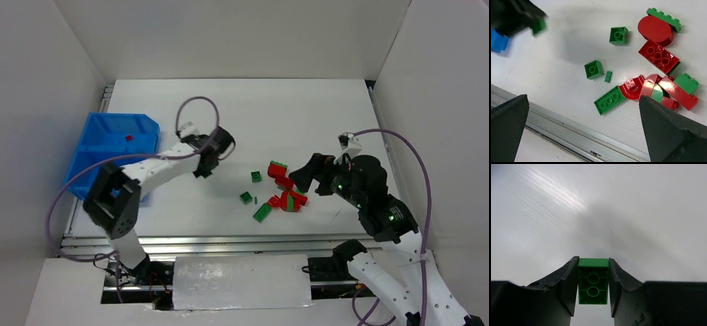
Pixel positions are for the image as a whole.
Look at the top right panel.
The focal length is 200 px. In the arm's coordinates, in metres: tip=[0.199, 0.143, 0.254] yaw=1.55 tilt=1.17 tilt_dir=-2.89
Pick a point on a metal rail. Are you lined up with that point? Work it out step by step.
Metal rail: pixel (576, 133)
Spot straight below the gripper: (660, 110)
Error right in the image ≈ -0.186 m
Error up in the image ≈ -0.049 m
Image right, in the arm's axes = (cos(yaw), sin(yaw)) = (cos(1.55), sin(1.55)) = (0.021, 1.000)
Image up, in the arm's axes = (-sin(yaw), cos(yaw)) = (-1.000, 0.021)
Move = error right × image right + error up × image up = -0.186 × (0.021, 1.000) + (-0.049) × (-1.000, 0.021) = (0.045, -0.187) m
Target = tip + move = (0.199, 0.143) + (0.045, -0.187) = (0.244, -0.044) m
Length of the move = √(0.045² + (-0.187)²) = 0.192 m
Lined up (within 0.02 m)? 0.192 ≥ 0.02, so no
